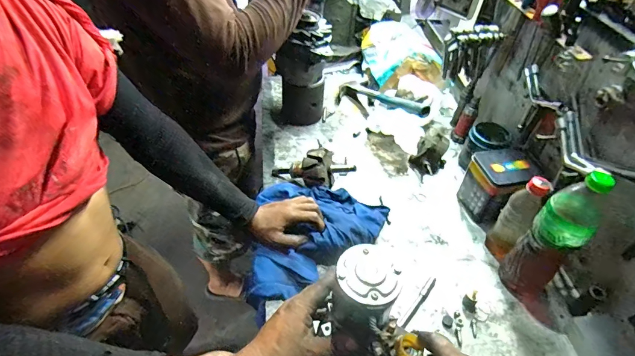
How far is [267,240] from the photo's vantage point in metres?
0.712

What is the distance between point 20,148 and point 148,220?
1.452 metres

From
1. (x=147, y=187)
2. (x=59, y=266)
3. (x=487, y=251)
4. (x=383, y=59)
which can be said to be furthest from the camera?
(x=147, y=187)

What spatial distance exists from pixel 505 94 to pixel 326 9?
0.604 meters

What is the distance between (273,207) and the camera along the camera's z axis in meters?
0.729

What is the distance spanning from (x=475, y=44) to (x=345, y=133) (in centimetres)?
37.7

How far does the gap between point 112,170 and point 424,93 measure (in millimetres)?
1477

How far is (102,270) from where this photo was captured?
59.9 centimetres

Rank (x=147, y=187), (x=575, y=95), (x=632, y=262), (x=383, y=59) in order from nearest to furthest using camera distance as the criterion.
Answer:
(x=632, y=262) → (x=575, y=95) → (x=383, y=59) → (x=147, y=187)

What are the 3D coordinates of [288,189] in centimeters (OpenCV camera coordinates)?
(-6.3, 2.5, 80.1)

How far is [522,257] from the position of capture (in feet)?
2.138

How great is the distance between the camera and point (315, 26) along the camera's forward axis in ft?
2.825

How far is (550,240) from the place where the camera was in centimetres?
58.5

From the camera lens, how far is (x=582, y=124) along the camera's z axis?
637mm

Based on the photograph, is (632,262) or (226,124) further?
(226,124)

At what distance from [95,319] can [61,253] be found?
192 mm

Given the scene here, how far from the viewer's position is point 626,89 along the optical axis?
569mm

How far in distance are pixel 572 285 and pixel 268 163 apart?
0.687 m

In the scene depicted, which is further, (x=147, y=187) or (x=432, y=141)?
(x=147, y=187)

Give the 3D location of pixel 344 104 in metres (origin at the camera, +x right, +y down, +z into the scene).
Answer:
(0.079, -0.215, 1.085)

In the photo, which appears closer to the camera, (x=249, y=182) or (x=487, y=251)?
(x=487, y=251)

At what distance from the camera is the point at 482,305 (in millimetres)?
667

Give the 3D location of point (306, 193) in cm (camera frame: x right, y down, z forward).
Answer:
(-2.4, 3.3, 79.1)
